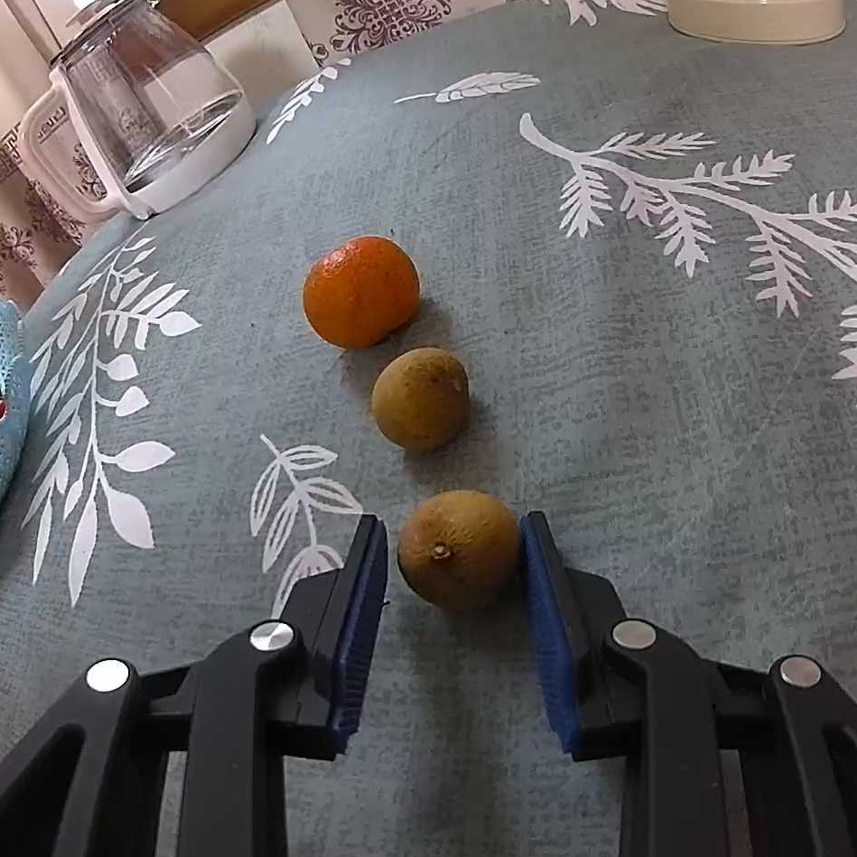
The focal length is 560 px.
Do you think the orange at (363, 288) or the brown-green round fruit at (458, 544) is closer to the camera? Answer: the brown-green round fruit
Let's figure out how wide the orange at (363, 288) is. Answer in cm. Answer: 3.9 cm
